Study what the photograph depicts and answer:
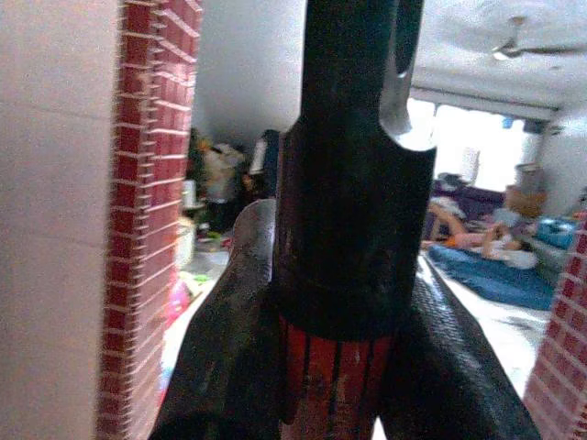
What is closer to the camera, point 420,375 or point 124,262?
point 420,375

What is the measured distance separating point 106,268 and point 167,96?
322mm

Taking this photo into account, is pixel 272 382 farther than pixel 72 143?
No

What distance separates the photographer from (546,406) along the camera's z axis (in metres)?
0.74

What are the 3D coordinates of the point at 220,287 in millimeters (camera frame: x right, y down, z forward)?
(-13, 12, 65)

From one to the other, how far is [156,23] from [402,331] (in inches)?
25.17

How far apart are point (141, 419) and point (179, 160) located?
0.56 metres

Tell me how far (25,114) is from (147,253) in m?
0.32

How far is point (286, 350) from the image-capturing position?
0.06 meters

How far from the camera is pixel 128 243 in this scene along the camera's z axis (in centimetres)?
65.0

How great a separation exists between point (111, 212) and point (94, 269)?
0.384ft

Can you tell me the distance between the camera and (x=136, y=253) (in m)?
0.65

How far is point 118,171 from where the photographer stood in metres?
0.63

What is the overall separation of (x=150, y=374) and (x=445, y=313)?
34.73 inches

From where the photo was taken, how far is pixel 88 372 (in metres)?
0.72

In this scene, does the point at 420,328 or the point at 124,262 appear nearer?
the point at 420,328

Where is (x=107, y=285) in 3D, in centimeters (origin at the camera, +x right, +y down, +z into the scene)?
(-34.2, 12.1, 67.4)

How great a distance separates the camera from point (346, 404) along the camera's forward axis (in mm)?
63

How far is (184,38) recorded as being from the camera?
66.7 cm

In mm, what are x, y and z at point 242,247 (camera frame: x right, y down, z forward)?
(-11, 6, 75)

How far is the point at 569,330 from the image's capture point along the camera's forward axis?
0.72 m
